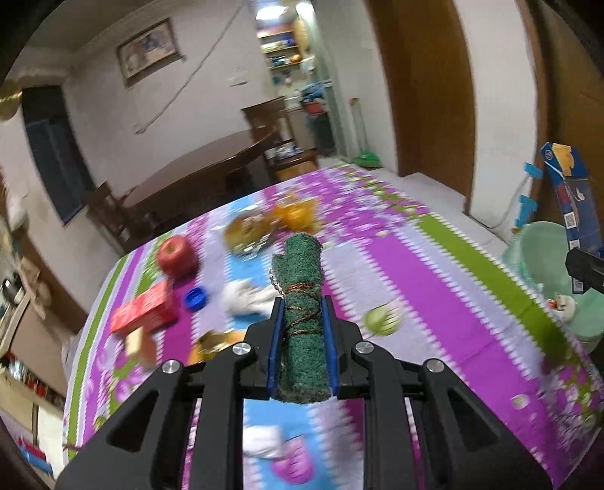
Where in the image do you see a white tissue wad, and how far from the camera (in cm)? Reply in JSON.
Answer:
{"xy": [245, 298], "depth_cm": 26.0}

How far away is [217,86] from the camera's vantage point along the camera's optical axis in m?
1.662

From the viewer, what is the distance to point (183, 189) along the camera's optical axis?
1056mm

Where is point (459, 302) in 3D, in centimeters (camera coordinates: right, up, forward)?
(17.2, -5.7, 21.1)

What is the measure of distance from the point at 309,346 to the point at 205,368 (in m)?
0.047

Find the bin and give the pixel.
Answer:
(544, 249)

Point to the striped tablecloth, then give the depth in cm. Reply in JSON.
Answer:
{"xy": [396, 264], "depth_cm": 28.2}

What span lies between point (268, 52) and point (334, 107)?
1.655m

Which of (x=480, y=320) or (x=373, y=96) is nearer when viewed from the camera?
(x=480, y=320)

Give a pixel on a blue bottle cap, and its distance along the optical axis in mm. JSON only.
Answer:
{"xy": [195, 299], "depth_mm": 322}

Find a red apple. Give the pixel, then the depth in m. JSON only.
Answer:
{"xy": [176, 256], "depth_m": 0.351}

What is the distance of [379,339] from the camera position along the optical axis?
0.691 ft

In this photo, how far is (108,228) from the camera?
1.415 m

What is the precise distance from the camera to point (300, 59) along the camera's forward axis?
2.721 m

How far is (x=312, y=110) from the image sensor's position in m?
2.665

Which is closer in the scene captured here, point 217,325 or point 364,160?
point 217,325

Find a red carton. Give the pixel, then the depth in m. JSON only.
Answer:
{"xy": [145, 313], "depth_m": 0.275}

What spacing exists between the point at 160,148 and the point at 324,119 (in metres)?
2.015

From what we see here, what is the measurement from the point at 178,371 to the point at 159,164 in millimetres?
2460

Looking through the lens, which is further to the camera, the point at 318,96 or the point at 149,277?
the point at 318,96

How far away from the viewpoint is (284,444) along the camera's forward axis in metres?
0.148

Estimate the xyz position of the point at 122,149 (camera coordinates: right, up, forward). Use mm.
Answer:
(-1830, 1014, 1626)

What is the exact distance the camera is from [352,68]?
1.844 m
